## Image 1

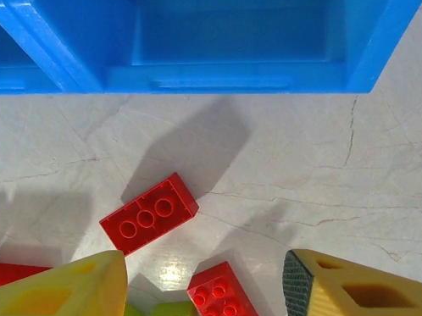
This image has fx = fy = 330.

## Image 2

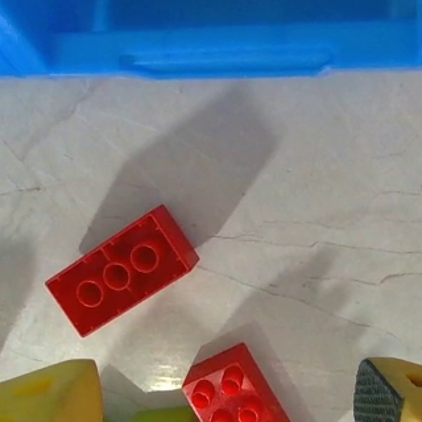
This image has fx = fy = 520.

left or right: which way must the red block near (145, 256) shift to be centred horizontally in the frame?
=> right
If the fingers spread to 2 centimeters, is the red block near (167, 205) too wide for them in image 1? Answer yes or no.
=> yes
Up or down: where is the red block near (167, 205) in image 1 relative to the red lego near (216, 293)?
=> up
